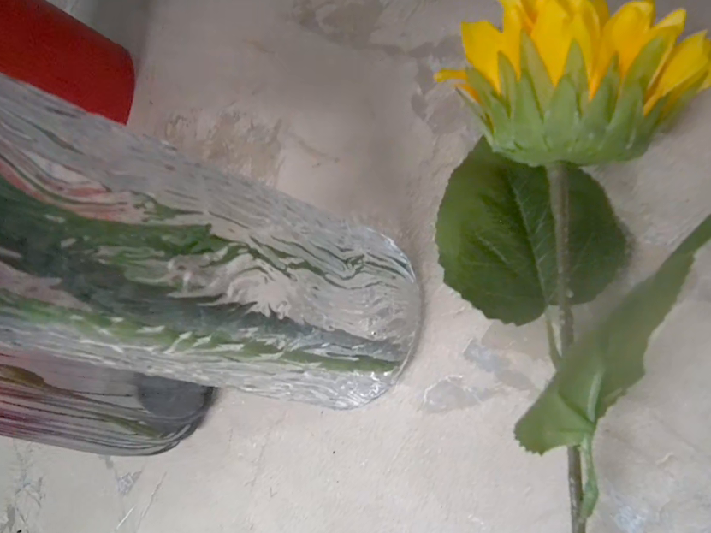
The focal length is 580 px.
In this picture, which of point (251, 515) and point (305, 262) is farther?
point (251, 515)

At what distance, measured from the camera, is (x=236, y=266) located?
19.4cm

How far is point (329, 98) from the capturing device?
1.103 ft

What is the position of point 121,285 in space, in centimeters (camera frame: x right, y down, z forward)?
(-6.8, 0.6, 16.7)

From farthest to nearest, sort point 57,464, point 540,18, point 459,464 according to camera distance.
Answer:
1. point 57,464
2. point 459,464
3. point 540,18

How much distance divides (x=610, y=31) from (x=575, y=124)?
2.6cm

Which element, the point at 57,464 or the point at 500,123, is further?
the point at 57,464

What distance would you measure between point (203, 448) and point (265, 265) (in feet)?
0.592

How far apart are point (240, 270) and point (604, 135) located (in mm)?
126

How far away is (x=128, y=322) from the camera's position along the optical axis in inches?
6.71

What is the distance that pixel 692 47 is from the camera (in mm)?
181

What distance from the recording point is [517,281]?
209 millimetres

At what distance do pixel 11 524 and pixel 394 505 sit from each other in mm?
378

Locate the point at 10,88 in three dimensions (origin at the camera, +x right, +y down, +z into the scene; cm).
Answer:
(-8.9, -4.1, 15.5)

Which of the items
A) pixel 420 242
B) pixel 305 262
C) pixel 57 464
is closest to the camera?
pixel 305 262

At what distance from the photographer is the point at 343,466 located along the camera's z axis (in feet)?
0.903

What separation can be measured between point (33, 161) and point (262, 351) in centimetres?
9.1

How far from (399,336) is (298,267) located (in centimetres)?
6.5

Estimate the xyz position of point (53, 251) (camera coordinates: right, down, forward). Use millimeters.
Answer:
(-80, -3, 154)

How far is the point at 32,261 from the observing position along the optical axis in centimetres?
15.1

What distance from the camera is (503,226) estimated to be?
218mm

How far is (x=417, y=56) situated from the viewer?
0.305 metres

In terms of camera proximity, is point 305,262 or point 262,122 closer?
point 305,262
